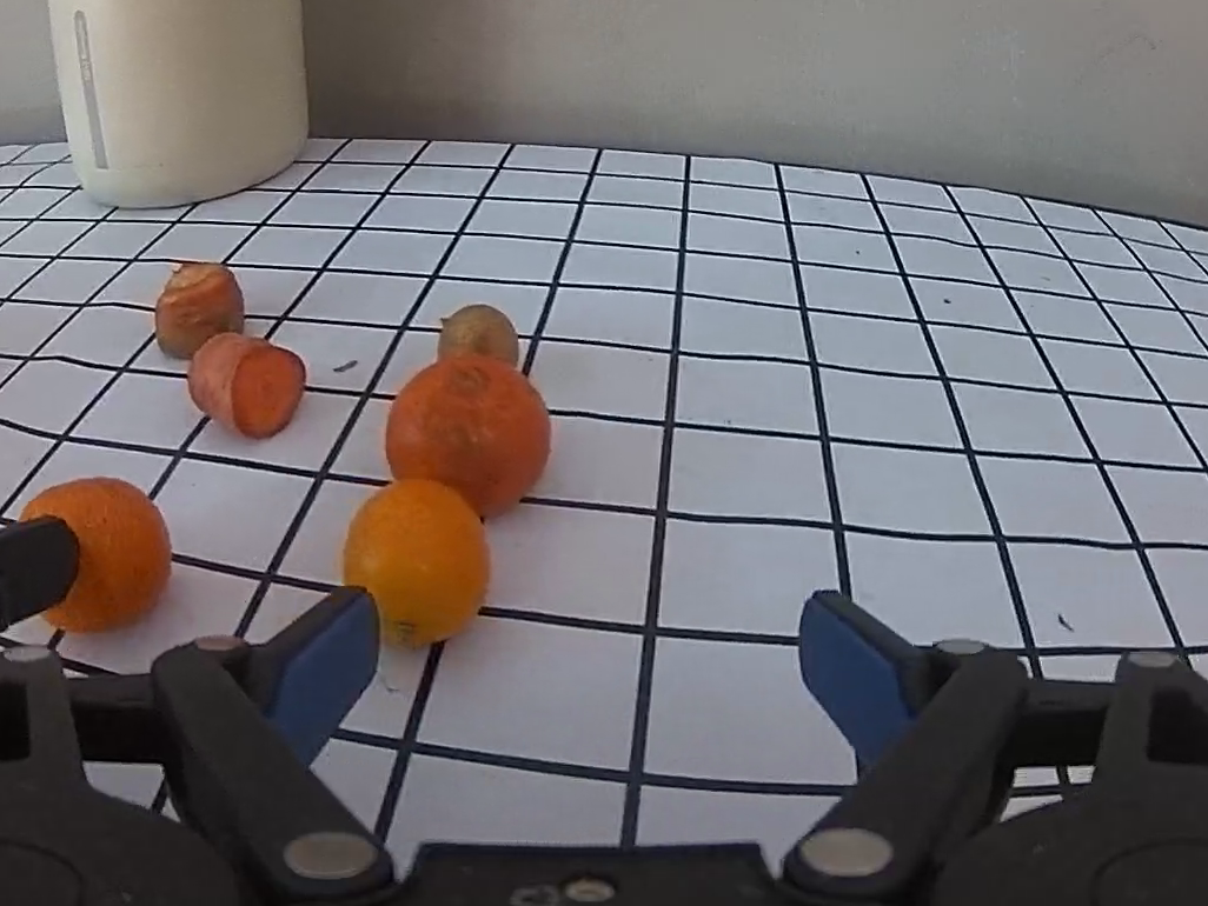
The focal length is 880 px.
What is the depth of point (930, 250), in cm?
38.6
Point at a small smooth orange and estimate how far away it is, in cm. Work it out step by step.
Pixel: (416, 560)
Edge pixels: (370, 497), (467, 623)
Size in the image = √((467 − 370)² + (623 − 497)²) = 159 px
Real size ≈ 3.5 cm
Distance = focal length × real size / size in the image = 880 × 3.5 / 159 = 19.4 cm
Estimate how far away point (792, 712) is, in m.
0.183
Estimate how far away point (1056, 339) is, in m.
0.324
